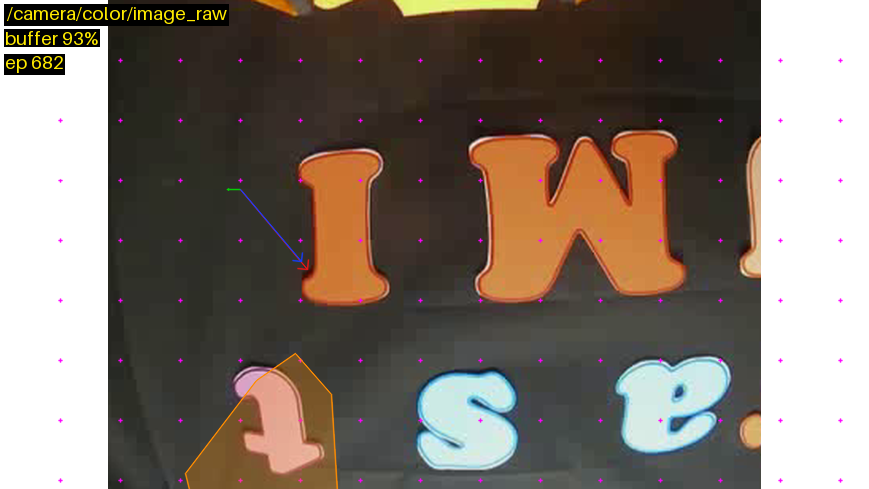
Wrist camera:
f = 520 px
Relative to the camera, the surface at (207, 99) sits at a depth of 980 mm.
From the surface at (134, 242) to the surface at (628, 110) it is 1080 mm.
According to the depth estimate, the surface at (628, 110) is 850 mm from the camera.
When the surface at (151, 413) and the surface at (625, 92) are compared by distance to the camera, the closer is the surface at (625, 92).
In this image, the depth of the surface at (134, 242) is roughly 1047 mm.
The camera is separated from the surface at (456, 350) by 985 mm.
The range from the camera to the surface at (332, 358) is 1037 mm.
